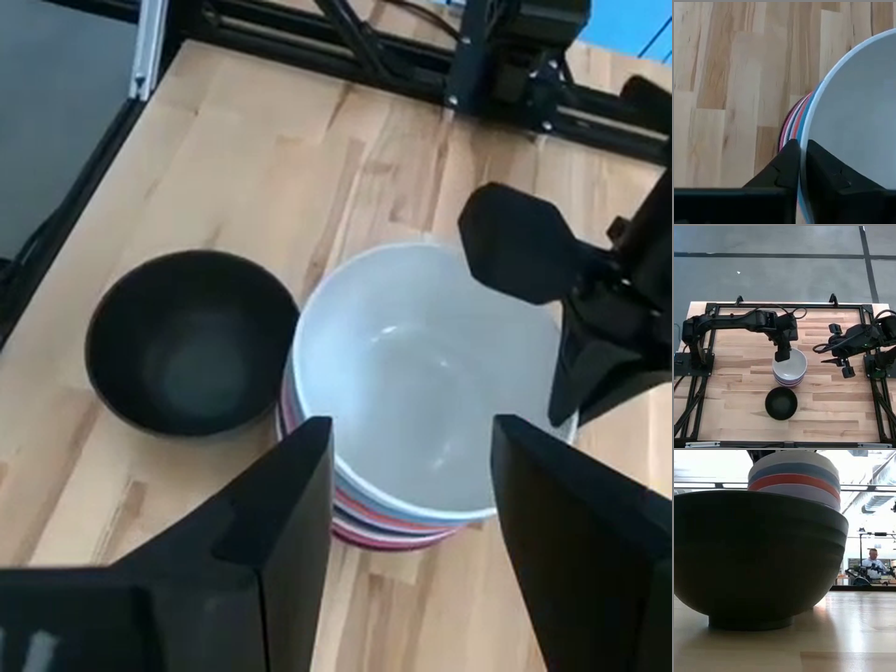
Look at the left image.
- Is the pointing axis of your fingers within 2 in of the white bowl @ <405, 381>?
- No.
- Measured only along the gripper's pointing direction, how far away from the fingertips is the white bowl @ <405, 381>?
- 0.239 m.
